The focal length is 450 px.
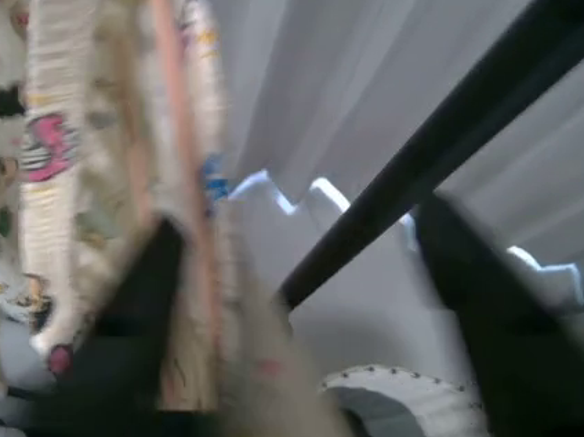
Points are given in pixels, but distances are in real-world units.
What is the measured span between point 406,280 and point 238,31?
0.829 meters

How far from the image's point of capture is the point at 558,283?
1.458m

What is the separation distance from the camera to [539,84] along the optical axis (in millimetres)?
130

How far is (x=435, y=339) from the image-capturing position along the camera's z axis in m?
1.249

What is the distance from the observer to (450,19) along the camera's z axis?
726mm

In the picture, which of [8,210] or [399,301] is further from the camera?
[399,301]

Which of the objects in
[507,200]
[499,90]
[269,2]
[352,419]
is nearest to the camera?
[499,90]

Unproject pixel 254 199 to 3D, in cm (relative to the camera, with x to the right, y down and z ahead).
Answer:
(-10.6, -5.5, 125.2)

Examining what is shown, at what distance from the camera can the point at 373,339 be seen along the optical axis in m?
1.194

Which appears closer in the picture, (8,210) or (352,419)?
(8,210)

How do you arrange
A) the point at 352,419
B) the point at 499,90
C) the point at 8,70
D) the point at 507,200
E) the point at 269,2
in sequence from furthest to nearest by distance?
the point at 507,200 → the point at 352,419 → the point at 269,2 → the point at 8,70 → the point at 499,90

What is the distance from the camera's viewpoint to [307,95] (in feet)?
3.024

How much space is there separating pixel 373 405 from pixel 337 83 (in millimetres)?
645

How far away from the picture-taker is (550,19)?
0.112m

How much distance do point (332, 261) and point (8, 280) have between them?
323 millimetres

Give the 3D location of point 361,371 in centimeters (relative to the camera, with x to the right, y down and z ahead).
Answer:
(10.6, 23.7, 69.8)

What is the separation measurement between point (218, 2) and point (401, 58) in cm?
34.4

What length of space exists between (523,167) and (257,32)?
2.309ft

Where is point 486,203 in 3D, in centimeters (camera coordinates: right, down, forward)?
(52.4, -4.2, 122.3)

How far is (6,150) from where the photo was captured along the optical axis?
36.6cm

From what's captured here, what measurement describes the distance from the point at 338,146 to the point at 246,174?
276 millimetres

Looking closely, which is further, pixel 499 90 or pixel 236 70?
pixel 236 70

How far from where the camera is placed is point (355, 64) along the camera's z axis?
827 millimetres
